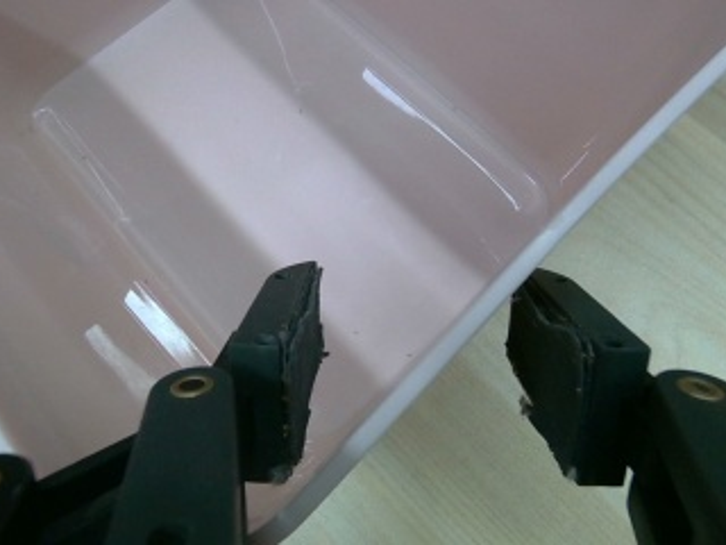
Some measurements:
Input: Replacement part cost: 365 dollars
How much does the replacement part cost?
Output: The replacement part costs 365 dollars.
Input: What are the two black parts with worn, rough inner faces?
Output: Gripper jaws
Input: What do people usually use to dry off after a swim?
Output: A towel
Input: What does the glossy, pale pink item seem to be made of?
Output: Plastic
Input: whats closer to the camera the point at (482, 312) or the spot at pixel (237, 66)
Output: the point at (482, 312)
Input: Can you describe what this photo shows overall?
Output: Two dark gripper jaws are held open on either side of the edge of a shiny, pale pinkish container. The container looks empty and sits on a light surface with a wood grain pattern. Bright reflections show on its glossy inside.
